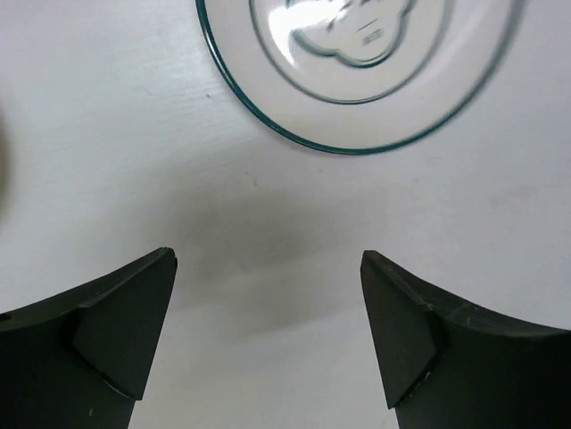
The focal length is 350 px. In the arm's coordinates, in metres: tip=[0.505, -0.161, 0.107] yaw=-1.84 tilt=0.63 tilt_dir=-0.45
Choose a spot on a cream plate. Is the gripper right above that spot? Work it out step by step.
Cream plate: at (348, 76)
Where the gripper would land: (255, 209)
Error right in the picture ≈ 0.058 m
Error up in the picture ≈ 0.082 m
Picture right, in the arm's axes = (cos(yaw), sin(yaw)) = (cos(-1.84), sin(-1.84)) = (-0.266, -0.964)
Picture up, in the arm's axes = (-sin(yaw), cos(yaw)) = (0.964, -0.266)
Move = error right × picture right + error up × picture up = 0.058 × (-0.266, -0.964) + 0.082 × (0.964, -0.266) = (0.064, -0.078) m
Target = tip + move = (0.505, -0.161) + (0.064, -0.078) = (0.569, -0.239) m
Distance to move = √(0.064² + (-0.078)²) = 0.101 m
Lined up (within 0.02 m)? 0.101 ≥ 0.02, so no
